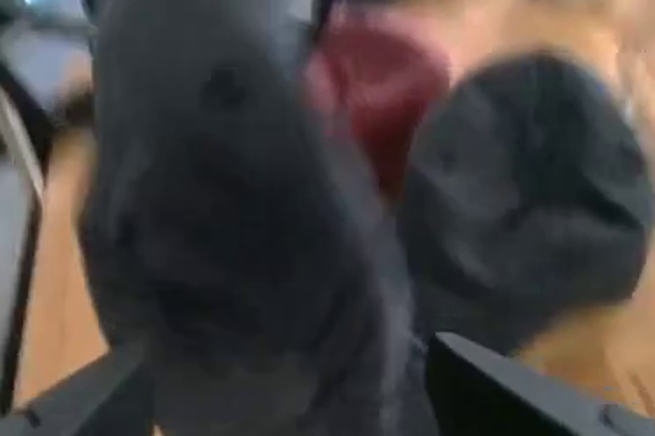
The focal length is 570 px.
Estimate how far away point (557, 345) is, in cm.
38.6
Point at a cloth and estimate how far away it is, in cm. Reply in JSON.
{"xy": [529, 194], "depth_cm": 40.4}
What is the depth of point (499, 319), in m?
0.377
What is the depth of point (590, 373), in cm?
36.8
